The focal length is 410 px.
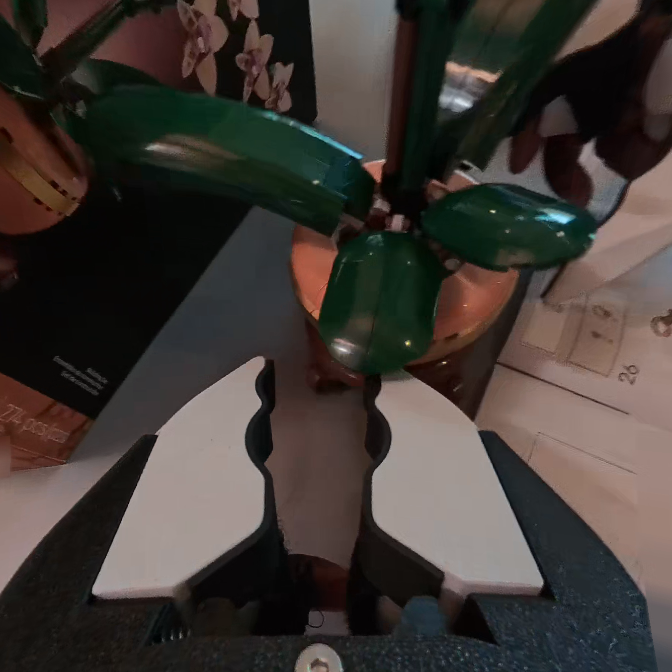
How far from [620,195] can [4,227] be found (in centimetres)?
19.9

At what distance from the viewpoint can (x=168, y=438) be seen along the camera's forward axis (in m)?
0.09

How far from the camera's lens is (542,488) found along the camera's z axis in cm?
7.7

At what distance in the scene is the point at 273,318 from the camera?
21.7 cm

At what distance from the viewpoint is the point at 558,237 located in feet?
0.34

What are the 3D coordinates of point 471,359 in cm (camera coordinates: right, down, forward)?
(6.5, 1.4, 20.1)

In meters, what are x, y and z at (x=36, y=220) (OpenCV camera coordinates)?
(-0.100, -0.037, 0.137)

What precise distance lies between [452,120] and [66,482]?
0.21 meters

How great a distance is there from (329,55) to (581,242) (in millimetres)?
296

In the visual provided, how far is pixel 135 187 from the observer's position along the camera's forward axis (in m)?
0.17

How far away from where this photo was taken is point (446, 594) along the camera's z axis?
0.06 meters

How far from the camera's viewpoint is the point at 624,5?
0.16 metres

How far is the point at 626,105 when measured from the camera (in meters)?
0.19

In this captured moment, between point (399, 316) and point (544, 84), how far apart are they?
0.12 m

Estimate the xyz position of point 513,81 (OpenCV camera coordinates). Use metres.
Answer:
(0.047, -0.067, 0.123)

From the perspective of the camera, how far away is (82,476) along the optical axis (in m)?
0.18
